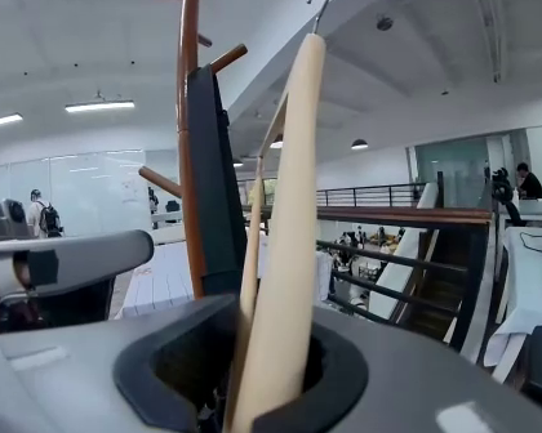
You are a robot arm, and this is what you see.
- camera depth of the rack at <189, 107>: 0.22 m
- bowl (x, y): Not found
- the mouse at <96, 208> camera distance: Not in view
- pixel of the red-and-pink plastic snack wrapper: No red-and-pink plastic snack wrapper visible
